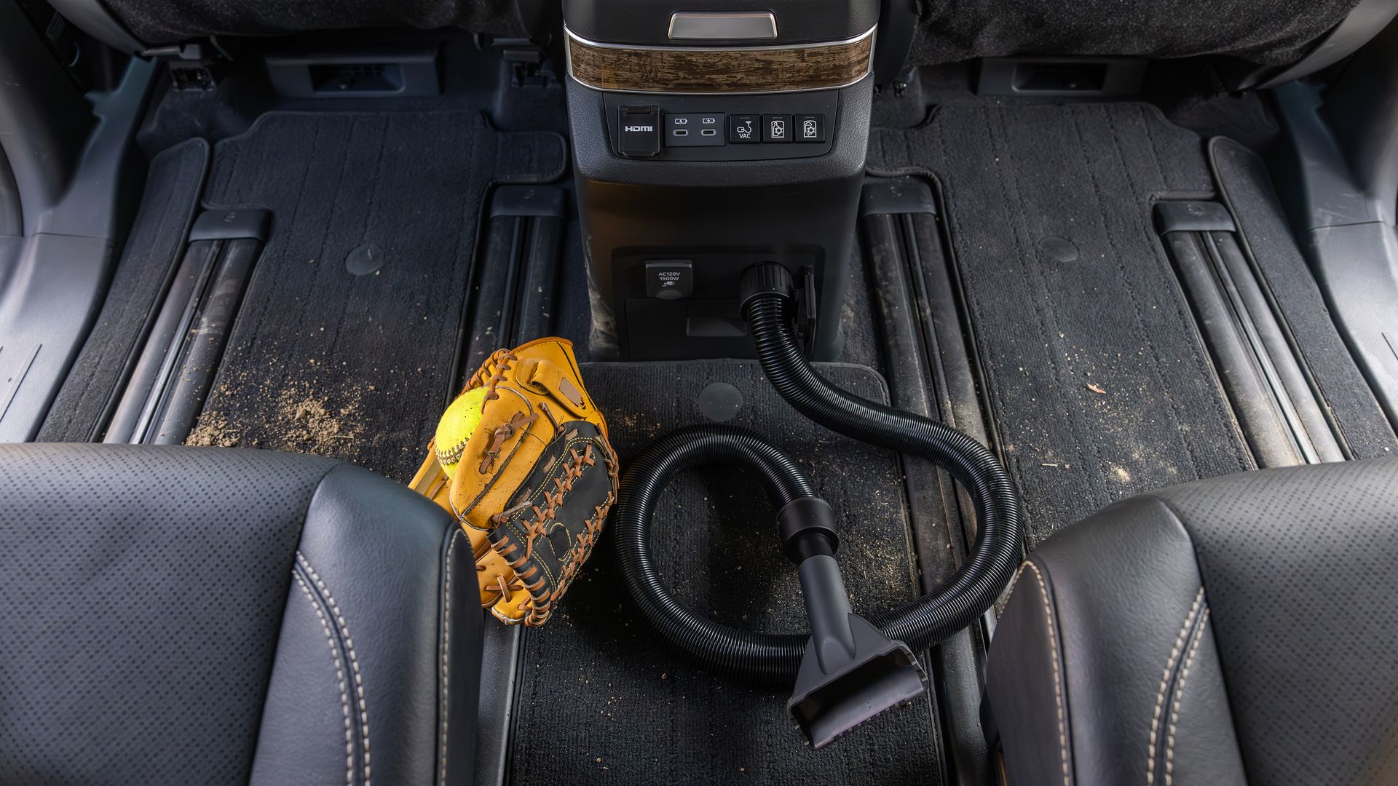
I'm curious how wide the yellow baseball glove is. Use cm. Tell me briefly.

The yellow baseball glove has a width of 20.8 cm.

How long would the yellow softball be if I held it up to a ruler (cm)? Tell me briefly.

The longest side of the yellow softball is approximately 8.8 cm.

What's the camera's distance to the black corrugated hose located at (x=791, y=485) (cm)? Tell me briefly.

The black corrugated hose located at (x=791, y=485) lies at roughly 122.8 cm from the camera.

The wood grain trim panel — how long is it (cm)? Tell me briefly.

The actual length of the wood grain trim panel is close to 28.2 cm.

